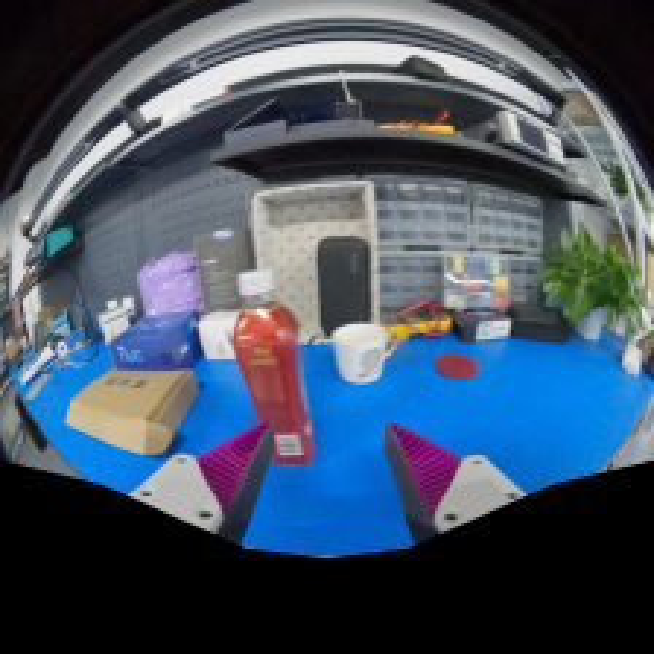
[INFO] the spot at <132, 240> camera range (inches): 30.8
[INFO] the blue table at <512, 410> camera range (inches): 11.7
